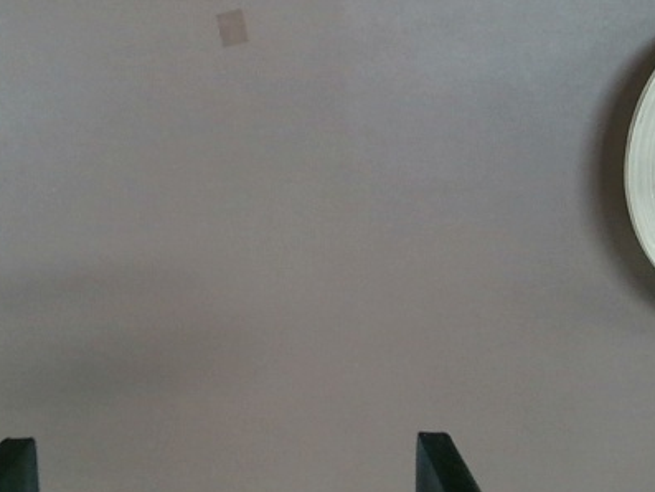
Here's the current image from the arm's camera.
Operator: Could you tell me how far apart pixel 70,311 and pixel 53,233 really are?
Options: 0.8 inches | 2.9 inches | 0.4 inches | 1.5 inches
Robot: 2.9 inches
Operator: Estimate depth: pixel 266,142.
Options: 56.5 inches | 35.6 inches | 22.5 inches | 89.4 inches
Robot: 22.5 inches
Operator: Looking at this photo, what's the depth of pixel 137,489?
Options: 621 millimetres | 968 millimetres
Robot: 621 millimetres
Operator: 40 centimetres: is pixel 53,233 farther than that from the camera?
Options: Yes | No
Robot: Yes
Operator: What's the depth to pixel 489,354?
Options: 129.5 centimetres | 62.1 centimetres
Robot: 62.1 centimetres
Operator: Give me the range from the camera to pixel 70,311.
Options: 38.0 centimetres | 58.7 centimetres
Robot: 58.7 centimetres
